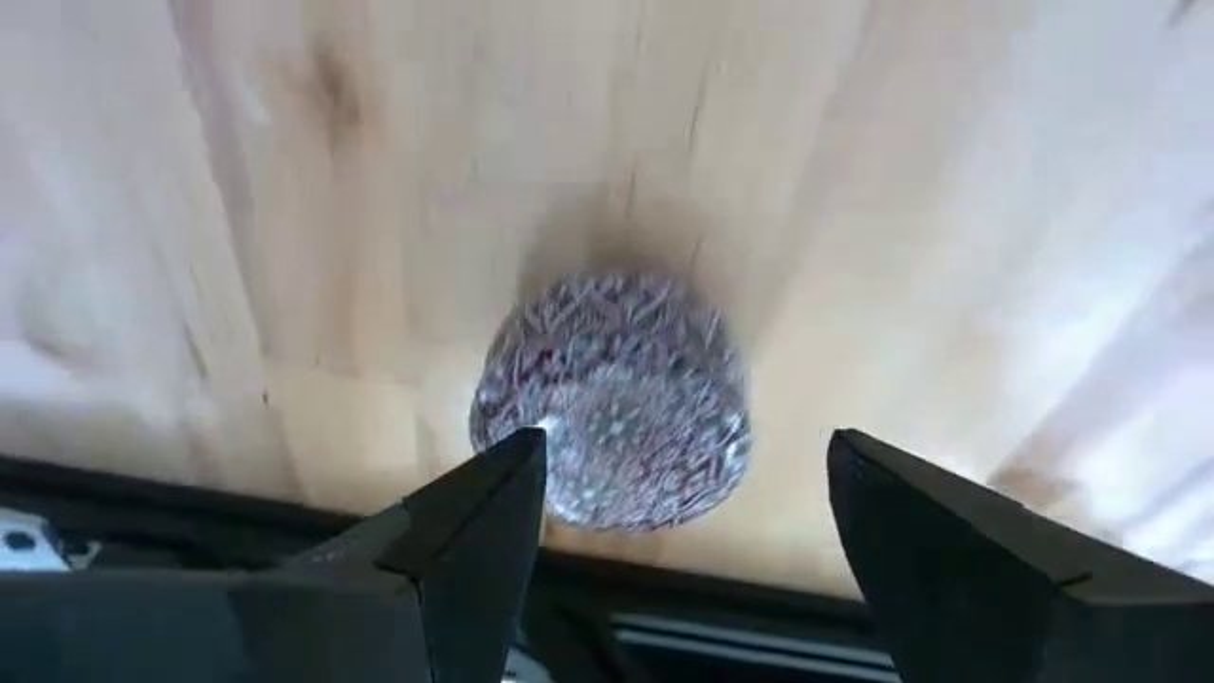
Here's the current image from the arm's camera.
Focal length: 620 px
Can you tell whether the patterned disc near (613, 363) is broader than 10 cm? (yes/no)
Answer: no
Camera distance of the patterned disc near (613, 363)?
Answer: 5.1 in
